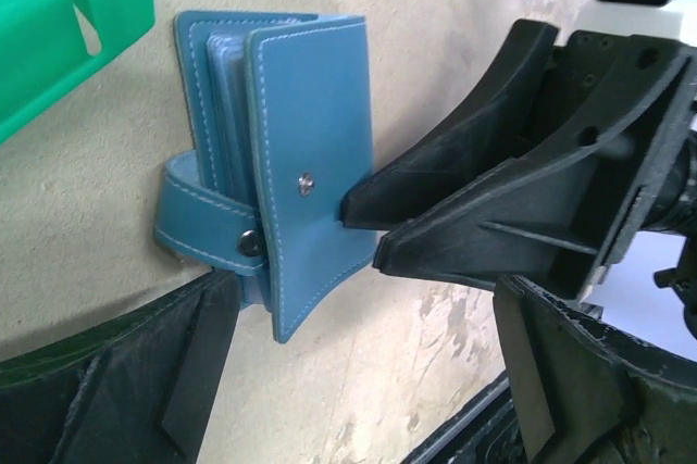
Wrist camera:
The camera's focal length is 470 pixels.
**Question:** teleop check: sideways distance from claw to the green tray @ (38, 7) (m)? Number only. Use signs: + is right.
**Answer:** -0.051

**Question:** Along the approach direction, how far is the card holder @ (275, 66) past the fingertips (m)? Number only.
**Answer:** 0.038

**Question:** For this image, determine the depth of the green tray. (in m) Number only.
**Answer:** 0.077

